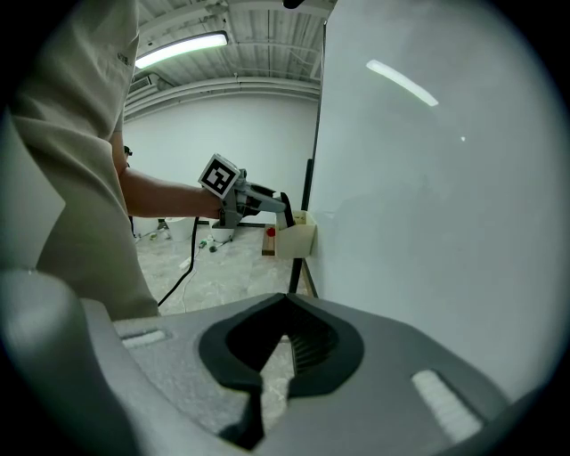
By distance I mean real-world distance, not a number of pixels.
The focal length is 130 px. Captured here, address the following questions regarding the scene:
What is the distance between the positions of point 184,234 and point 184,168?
4.144ft

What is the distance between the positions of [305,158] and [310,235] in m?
2.330

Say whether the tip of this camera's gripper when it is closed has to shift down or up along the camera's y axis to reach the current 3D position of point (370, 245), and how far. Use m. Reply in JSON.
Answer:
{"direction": "up", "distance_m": 0.033}

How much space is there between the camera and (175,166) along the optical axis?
2002 mm

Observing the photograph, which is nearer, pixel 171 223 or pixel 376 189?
pixel 376 189

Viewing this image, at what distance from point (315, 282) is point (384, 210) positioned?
0.251 metres

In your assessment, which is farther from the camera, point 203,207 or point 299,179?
point 299,179

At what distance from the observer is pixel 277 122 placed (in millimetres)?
1963

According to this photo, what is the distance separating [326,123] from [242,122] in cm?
240.9

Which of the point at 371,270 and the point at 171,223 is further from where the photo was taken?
the point at 171,223

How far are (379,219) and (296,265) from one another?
45.2 cm

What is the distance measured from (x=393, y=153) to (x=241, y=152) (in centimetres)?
251.0

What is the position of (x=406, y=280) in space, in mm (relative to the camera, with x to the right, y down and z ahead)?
(104, 46, 89)

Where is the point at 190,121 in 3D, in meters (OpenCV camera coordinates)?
(-1.752, -1.940, 1.729)

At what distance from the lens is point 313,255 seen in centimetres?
35.2

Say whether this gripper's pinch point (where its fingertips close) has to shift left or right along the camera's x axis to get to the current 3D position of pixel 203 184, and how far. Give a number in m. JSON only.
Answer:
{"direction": "left", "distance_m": 0.157}

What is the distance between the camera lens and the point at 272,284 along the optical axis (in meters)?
1.353

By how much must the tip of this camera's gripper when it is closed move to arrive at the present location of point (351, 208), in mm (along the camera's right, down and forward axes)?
(103, -82, 81)

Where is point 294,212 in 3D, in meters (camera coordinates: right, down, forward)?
(0.025, -0.051, 0.426)

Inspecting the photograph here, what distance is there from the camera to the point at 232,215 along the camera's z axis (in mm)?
285

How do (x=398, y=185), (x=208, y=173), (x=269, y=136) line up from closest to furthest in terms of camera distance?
(x=398, y=185), (x=208, y=173), (x=269, y=136)

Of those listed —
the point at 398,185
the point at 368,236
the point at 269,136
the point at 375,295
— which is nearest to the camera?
the point at 398,185

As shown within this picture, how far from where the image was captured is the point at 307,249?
360 millimetres

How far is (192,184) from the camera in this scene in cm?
218.2

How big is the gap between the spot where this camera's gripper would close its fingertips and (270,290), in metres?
1.307

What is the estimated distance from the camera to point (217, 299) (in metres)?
1.077

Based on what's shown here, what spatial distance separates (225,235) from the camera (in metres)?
2.003
